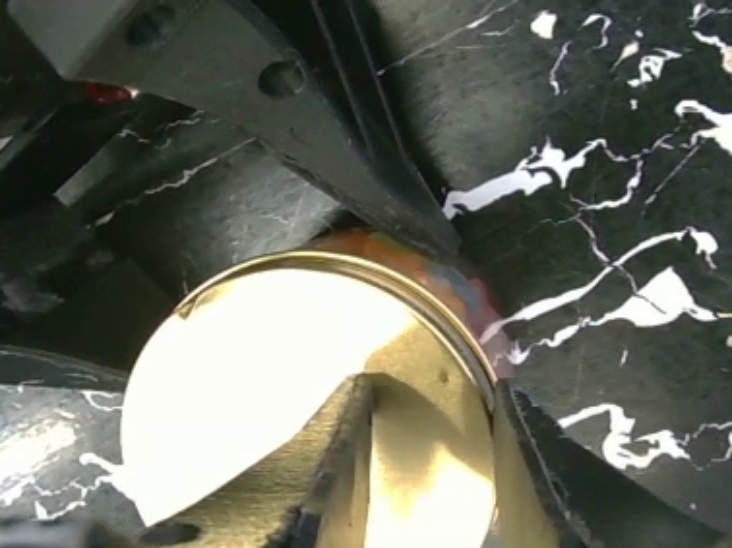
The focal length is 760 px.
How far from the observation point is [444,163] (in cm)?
20.9

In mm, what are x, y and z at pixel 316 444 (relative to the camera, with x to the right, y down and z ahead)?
(-7, 24, 108)

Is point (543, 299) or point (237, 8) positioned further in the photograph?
point (543, 299)

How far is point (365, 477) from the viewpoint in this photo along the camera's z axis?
0.13 meters

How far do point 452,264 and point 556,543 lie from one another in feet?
0.43

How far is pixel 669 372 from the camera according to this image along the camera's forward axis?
0.669ft

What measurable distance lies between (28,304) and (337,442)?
0.369ft

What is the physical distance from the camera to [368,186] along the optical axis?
0.17m

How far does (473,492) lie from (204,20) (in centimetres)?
10.0

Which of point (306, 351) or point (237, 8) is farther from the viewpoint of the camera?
point (306, 351)

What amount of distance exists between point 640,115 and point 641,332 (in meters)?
0.06

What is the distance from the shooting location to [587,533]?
7.2 centimetres

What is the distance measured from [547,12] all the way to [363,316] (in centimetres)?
10.2

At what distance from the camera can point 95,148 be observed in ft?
0.71

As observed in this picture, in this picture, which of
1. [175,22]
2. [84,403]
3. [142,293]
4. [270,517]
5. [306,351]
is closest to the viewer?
[270,517]

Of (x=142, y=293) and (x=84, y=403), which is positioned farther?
(x=84, y=403)

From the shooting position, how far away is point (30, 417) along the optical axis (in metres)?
0.26

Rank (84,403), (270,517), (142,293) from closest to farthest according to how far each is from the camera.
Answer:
(270,517)
(142,293)
(84,403)

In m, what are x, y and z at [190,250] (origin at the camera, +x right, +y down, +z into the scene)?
(-0.051, -0.007, 0.232)

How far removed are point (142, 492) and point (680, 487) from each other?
14.5 cm

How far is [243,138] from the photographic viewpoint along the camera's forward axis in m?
0.22

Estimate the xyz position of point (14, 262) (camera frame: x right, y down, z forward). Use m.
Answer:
(-0.086, -0.003, 0.195)

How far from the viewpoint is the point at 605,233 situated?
0.20 m
